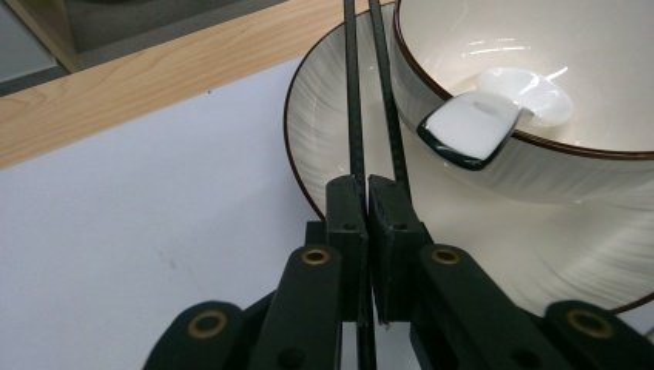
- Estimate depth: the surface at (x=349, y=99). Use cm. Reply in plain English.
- 13.2 cm, roughly.
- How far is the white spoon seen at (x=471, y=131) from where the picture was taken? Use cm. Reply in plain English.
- I'd say 7.2 cm.
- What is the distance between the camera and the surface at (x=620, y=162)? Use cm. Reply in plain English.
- Depth: 8.6 cm.
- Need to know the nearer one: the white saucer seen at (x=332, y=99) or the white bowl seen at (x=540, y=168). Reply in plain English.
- Should be the white bowl.
